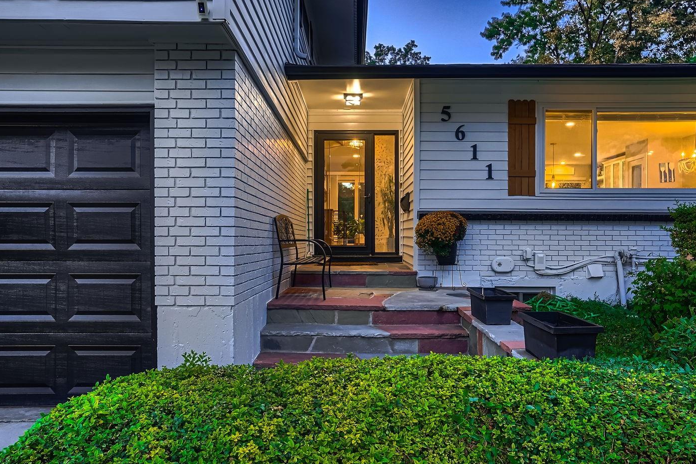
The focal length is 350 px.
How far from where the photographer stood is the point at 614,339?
10.5ft

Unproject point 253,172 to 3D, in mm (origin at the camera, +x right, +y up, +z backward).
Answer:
(-799, 506, -3011)

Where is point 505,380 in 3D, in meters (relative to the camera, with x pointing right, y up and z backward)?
(0.62, -0.58, -1.35)

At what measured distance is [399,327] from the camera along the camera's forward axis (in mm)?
3224

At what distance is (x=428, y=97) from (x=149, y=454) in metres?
4.72

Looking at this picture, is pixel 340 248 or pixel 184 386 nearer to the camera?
pixel 184 386

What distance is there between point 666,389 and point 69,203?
11.9ft

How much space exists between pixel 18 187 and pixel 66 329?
1.11 m

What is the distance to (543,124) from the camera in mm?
4677

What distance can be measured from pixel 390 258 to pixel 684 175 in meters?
4.25

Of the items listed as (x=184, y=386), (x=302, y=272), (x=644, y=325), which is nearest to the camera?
(x=184, y=386)

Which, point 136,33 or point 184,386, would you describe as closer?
point 184,386

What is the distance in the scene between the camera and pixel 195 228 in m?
2.54

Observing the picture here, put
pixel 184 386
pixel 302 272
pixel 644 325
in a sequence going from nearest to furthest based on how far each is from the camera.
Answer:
pixel 184 386 < pixel 644 325 < pixel 302 272

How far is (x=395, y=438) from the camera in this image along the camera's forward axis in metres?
1.19

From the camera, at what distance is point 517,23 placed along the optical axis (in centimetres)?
1266

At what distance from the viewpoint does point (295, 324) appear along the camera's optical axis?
3.33 meters

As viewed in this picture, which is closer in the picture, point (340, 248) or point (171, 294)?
point (171, 294)

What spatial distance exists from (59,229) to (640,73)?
606cm

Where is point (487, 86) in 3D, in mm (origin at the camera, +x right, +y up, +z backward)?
(1888, 1953, -4671)

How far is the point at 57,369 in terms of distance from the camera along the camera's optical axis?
8.67ft

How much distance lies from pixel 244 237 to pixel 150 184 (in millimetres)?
762

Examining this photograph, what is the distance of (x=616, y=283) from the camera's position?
452 cm
